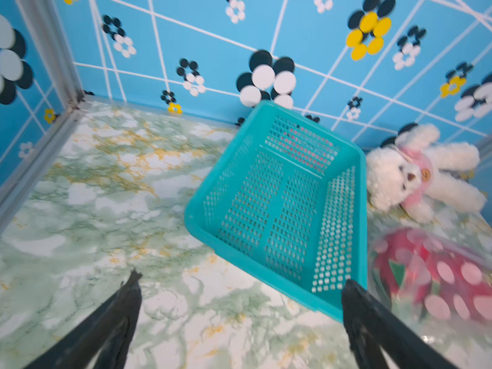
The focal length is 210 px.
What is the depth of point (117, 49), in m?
0.45
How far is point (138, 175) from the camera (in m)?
0.42
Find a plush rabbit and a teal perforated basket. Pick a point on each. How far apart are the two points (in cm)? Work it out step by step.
Plush rabbit: at (405, 176), depth ≈ 47.8 cm
Teal perforated basket: at (276, 209), depth ≈ 44.6 cm
Offset across the image ≈ 31.1 cm
Depth offset = 47.8 - 44.6 = 3.2 cm
Total distance = √(offset across the image² + depth offset²) = √(31.1² + 3.2²) = 31.3 cm
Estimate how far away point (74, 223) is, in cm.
33.6
